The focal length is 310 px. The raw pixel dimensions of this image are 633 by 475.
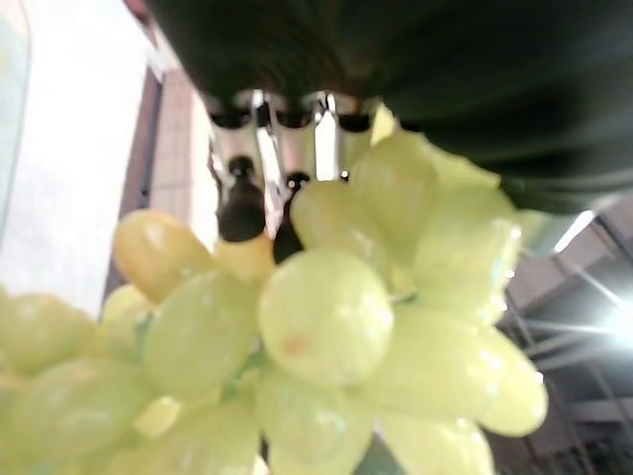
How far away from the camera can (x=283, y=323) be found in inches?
2.40

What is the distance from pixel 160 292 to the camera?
0.265 feet

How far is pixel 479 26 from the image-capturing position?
4.0cm

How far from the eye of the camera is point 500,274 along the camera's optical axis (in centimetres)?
7.1

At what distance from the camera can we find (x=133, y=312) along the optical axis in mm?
76

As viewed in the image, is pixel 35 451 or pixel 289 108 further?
pixel 289 108

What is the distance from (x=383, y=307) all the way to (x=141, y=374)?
5.6 cm

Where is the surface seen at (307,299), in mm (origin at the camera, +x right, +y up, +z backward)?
(-3, -8, -61)

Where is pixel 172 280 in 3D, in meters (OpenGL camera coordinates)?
(-0.039, -0.006, -0.082)

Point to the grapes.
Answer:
[326,317]

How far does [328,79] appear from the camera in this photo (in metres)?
0.069

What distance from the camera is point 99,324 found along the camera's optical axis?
82 mm

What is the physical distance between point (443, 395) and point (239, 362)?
4.3 centimetres

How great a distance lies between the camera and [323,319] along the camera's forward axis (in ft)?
0.199

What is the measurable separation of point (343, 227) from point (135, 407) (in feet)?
0.205

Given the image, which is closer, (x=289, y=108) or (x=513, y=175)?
(x=513, y=175)

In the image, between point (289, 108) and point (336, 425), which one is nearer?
point (336, 425)

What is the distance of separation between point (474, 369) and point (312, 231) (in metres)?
0.049
